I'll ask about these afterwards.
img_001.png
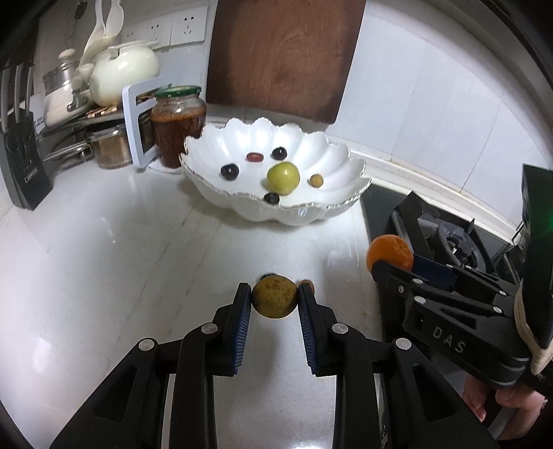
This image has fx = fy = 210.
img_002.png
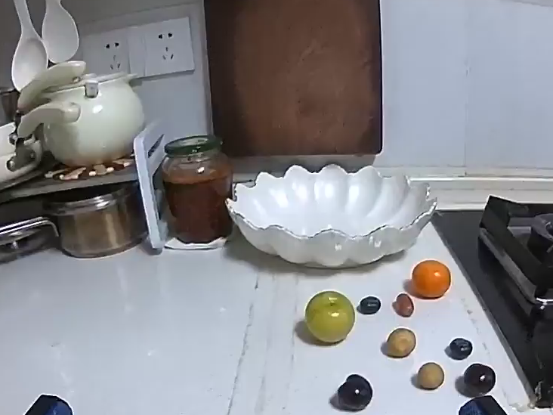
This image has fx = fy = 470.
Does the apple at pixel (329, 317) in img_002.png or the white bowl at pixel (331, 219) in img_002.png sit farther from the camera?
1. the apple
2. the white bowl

2

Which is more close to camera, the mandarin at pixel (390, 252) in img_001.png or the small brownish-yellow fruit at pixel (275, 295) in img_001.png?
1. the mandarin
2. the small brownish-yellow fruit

2

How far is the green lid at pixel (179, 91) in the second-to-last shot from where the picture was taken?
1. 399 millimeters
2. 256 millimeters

2

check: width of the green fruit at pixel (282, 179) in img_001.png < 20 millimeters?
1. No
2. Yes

1

